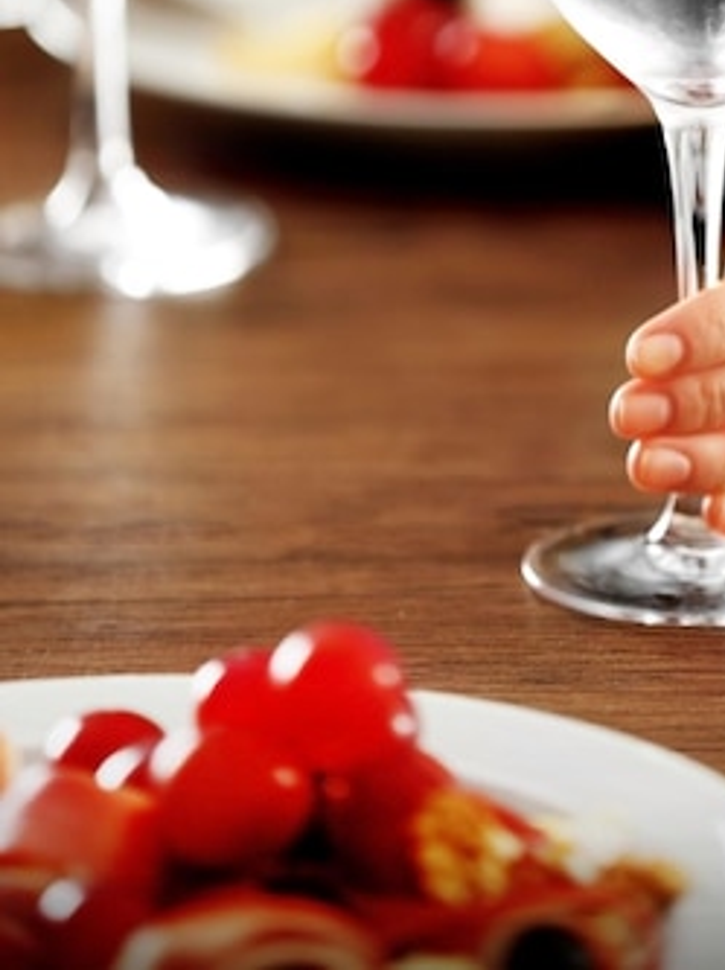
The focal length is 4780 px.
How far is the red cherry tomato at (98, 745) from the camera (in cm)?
85.6
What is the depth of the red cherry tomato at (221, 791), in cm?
82.3
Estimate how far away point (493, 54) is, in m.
1.278
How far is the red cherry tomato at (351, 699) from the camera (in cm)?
84.6
